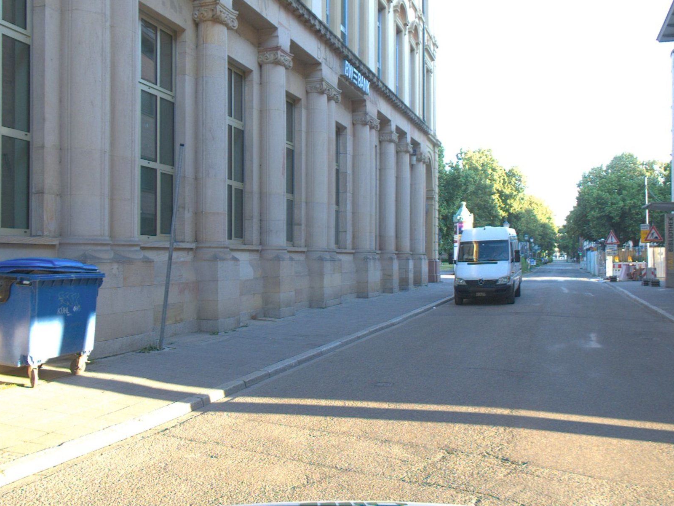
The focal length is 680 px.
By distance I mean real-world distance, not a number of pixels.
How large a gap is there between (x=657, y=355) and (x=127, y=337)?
8.20m

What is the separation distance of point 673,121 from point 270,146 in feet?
82.9

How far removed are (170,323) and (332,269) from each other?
307 inches

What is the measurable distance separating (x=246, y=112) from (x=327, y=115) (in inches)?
150

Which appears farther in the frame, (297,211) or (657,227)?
(657,227)

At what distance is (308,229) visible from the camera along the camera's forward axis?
18557 millimetres

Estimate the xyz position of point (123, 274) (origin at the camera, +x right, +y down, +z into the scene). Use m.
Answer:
(-3.09, 0.29, 9.76)

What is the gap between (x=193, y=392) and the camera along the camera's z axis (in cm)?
782

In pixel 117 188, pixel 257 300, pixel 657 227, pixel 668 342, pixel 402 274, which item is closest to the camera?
pixel 117 188

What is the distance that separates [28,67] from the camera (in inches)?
363

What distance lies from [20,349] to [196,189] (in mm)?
5963

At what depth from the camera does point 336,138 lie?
1946cm

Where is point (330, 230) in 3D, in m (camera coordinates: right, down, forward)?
(-0.19, -0.62, 19.23)

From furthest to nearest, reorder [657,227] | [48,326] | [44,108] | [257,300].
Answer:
1. [657,227]
2. [257,300]
3. [44,108]
4. [48,326]

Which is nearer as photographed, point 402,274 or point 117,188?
point 117,188

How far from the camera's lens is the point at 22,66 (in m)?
9.14

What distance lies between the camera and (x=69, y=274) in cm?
791

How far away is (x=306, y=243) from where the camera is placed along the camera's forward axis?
1854 centimetres

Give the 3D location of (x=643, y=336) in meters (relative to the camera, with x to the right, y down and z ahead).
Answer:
(6.05, 1.56, 13.60)

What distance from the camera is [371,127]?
23.4m

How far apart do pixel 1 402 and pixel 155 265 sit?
4697 millimetres

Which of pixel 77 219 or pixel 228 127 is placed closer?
pixel 77 219

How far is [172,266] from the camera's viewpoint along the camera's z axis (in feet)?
33.7
